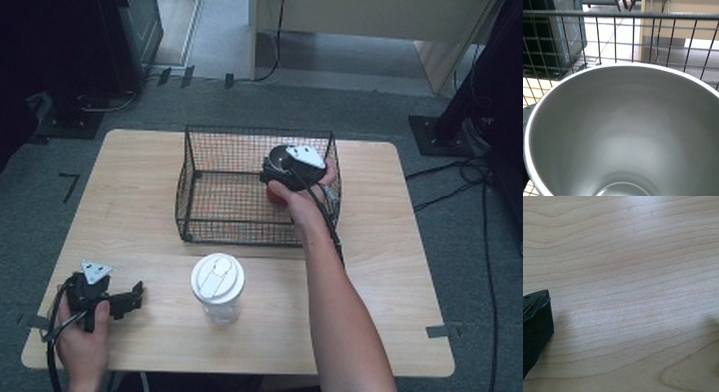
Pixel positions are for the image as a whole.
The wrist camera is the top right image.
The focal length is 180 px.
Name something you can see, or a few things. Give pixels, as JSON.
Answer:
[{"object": "steel cup", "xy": [641, 130]}]

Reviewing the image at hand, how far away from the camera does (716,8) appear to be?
1213 millimetres

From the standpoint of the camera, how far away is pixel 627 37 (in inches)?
88.28

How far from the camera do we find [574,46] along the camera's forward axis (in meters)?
1.663

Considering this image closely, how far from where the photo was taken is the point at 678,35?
1.353 meters
